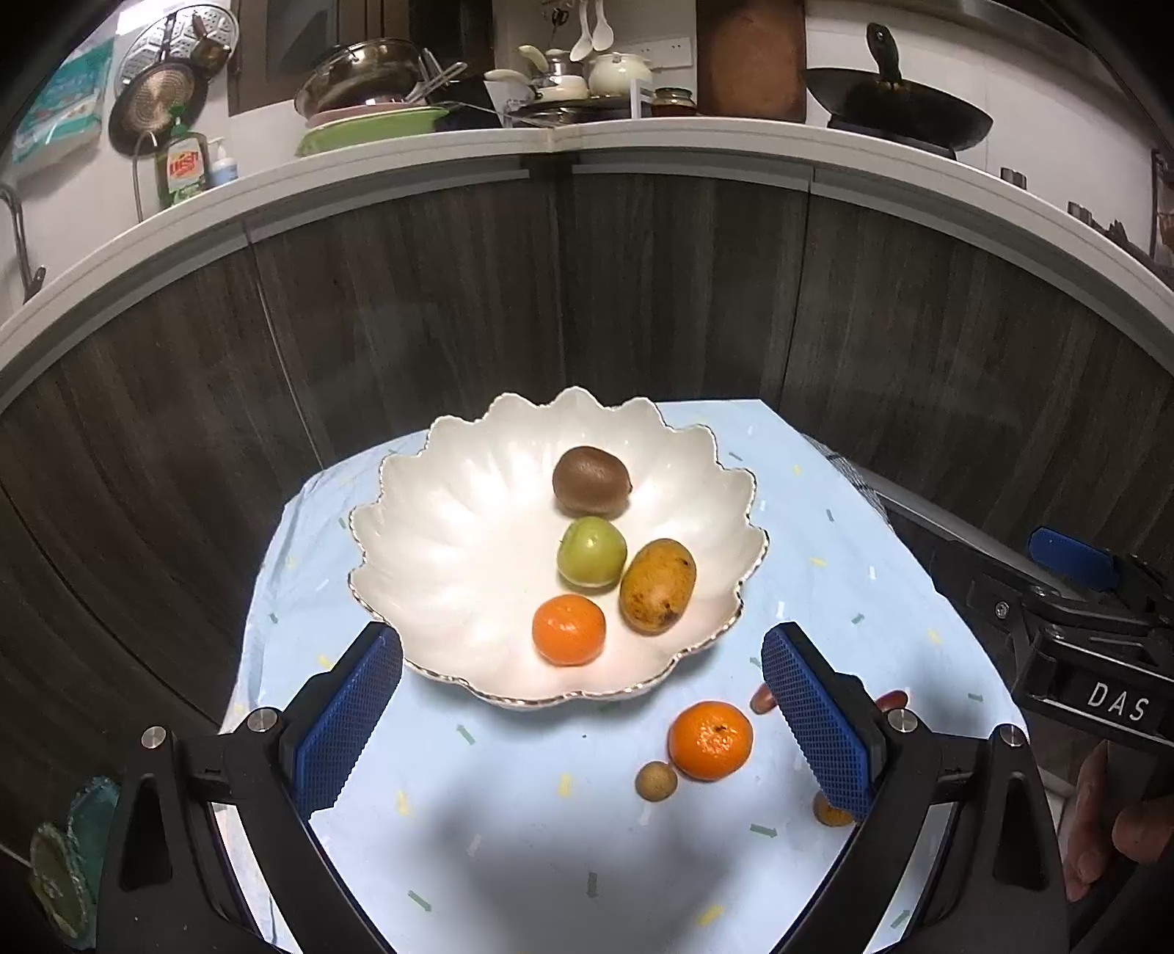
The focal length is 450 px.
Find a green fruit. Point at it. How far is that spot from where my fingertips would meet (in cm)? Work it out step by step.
Where the fingertips would meet: at (579, 616), depth: about 13.1 cm
Green fruit: at (593, 551), depth: about 29.1 cm
Forward = object depth - fingertip depth = 29.1 - 13.1 = 16.0 cm
Right of the fingertips: about 0.8 cm
Down from the fingertips: about -0.1 cm
Distance = sqrt(forward^2 + right^2 + down^2) = sqrt(16.0^2 + 0.8^2 + (-0.1)^2) = 16.0 cm
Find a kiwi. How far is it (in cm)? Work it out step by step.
Position in the image: (593, 481)
Edges: (552, 477), (631, 484)
Size in pixels = sqrt((631 - 552)^2 + (484 - 477)^2) = 79 px
Physical size: about 6.2 cm
Depth = focal length * physical size / size in pixels = 450 * 6.2 / 79 = 35.3 cm
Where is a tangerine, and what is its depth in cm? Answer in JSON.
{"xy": [711, 737], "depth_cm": 20.4}
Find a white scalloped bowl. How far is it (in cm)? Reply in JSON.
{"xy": [458, 538], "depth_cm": 35.3}
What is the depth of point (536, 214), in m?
0.568
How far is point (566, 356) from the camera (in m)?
0.751
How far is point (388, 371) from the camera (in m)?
0.523
